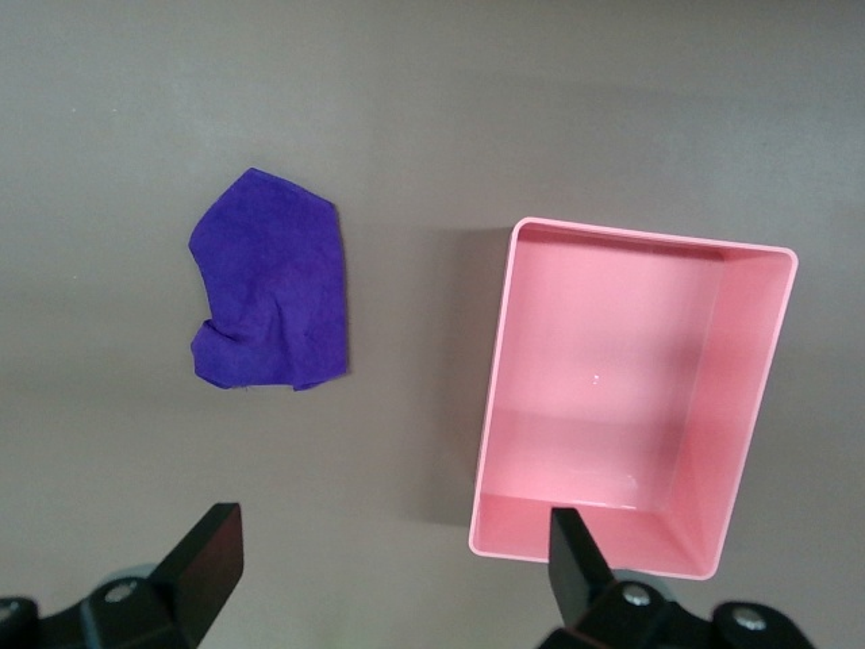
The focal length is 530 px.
* **the purple cloth longest visible dimension (cm):** 22
* **breadth of the purple cloth (cm):** 15
* **depth at the pink bin (cm):** 56
